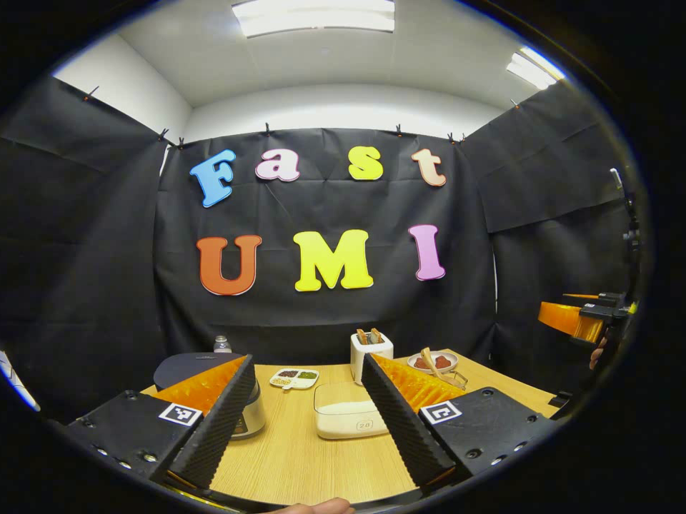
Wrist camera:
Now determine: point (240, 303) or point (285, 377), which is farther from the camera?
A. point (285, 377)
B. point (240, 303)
B
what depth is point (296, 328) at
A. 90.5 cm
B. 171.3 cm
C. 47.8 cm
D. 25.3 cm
A
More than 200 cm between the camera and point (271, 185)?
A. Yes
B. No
B
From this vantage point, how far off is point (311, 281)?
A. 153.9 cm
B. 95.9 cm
B
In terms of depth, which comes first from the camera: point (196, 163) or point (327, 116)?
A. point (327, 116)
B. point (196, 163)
B
